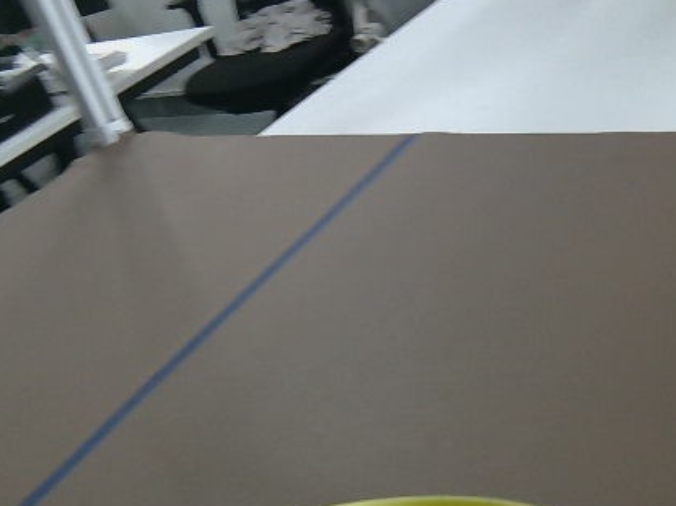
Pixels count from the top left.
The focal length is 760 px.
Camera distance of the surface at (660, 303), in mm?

387 millimetres.

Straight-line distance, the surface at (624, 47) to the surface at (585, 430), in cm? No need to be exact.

62 centimetres.

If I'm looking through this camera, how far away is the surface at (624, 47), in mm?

827 millimetres.

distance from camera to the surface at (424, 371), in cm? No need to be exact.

40 centimetres.

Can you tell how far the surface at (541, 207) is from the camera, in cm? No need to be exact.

49 centimetres.

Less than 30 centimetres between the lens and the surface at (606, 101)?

Nope.

